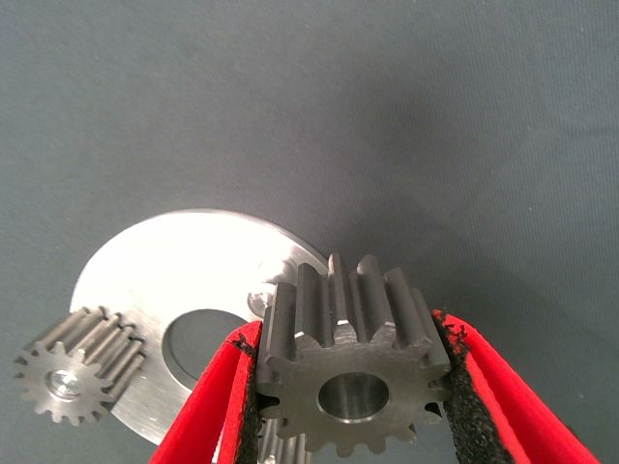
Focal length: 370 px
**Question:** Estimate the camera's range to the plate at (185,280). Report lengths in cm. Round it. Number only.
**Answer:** 15

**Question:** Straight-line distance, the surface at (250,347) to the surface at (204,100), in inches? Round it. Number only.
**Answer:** 4

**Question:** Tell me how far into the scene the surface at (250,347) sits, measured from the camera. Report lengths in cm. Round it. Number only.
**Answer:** 8

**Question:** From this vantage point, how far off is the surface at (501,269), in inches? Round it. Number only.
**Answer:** 6

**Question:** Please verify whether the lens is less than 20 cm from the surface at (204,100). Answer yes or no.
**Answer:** Yes

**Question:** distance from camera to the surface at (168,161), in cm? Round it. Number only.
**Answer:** 14

